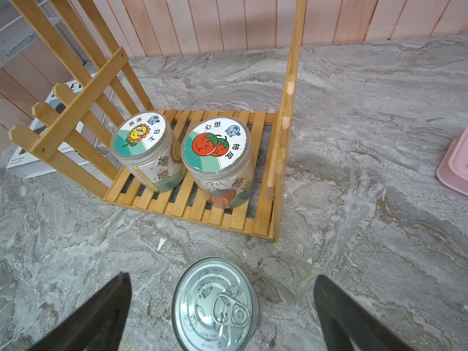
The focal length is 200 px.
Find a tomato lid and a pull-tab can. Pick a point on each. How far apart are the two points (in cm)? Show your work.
Tomato lid: pixel (214, 146), depth ≈ 22.7 cm
Pull-tab can: pixel (216, 310), depth ≈ 17.1 cm
Difference across the image ≈ 14.0 cm
Depth difference = 22.7 - 17.1 = 5.6 cm
Total distance = √(difference across the image² + depth difference²) = √(14.0² + 5.6²) = 15.1 cm
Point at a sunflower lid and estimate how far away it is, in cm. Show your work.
Position in the image: (140, 132)
Edges: (113, 150), (164, 117)
Apparent size = √((164 - 113)² + (150 - 117)²) = 61 px
Physical size ≈ 7.8 cm
Depth = focal length · physical size / apparent size = 200 · 7.8 / 61 = 25.6 cm
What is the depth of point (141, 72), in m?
0.58
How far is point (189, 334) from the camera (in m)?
0.17
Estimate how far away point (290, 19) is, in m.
0.47
